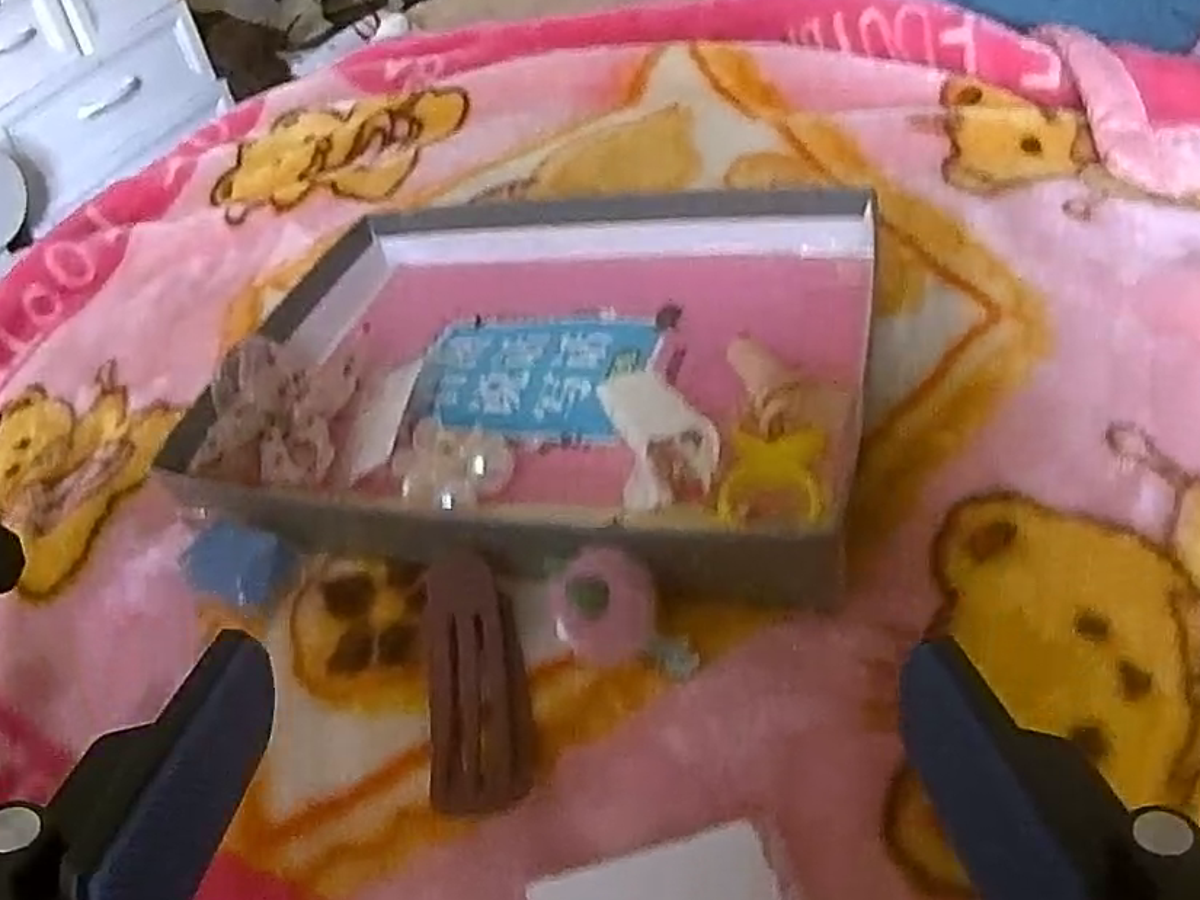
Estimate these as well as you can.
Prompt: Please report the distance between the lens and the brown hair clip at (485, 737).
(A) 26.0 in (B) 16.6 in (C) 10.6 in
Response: (C) 10.6 in

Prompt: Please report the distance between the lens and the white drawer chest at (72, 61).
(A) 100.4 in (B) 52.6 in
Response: (B) 52.6 in

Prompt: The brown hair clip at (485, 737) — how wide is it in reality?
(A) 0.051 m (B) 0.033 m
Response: (B) 0.033 m

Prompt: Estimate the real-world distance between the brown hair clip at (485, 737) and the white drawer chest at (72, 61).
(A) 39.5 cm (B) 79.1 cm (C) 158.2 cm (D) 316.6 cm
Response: (C) 158.2 cm

